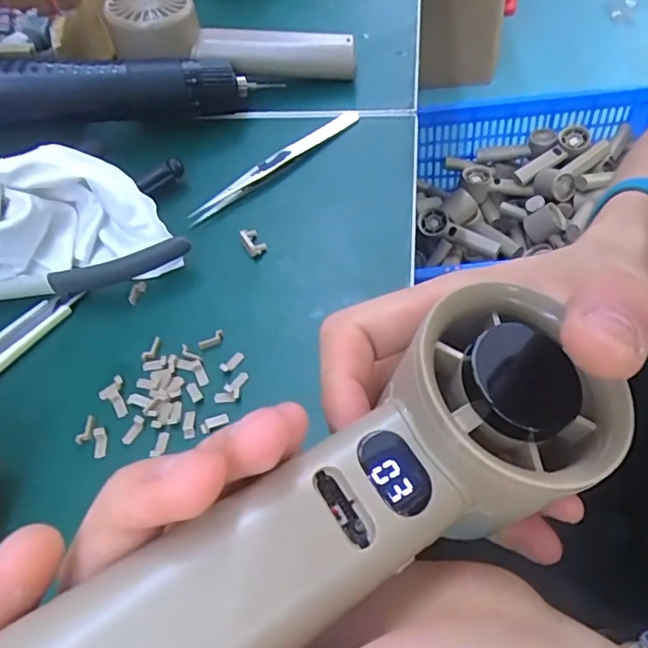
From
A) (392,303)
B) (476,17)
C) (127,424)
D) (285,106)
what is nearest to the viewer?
(392,303)

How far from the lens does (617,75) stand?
4.966 ft

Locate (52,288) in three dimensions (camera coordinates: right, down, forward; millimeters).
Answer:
(-138, -19, 289)

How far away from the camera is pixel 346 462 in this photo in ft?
0.420

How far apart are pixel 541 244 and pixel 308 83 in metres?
0.667

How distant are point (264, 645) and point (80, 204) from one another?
0.267 meters

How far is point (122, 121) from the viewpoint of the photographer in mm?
346

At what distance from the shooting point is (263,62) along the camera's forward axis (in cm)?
36.0

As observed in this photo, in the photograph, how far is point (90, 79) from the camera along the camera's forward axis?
0.325 m

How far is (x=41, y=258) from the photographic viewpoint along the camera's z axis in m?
0.307

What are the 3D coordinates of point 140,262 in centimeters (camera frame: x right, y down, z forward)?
(-9.3, -3.2, 28.5)

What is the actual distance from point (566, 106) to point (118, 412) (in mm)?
1005

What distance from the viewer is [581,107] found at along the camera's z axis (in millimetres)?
966

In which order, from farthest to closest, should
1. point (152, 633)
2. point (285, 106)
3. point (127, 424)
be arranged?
1. point (285, 106)
2. point (127, 424)
3. point (152, 633)

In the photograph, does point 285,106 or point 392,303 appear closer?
point 392,303

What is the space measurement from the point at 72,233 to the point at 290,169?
127 mm

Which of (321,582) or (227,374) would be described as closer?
(321,582)

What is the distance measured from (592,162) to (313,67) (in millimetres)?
781

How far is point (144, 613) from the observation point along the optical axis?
0.350 ft

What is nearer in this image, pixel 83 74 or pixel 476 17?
pixel 83 74

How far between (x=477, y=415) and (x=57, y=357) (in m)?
0.220

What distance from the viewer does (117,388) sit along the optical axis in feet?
0.857

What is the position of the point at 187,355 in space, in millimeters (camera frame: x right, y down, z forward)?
(-64, 14, 266)
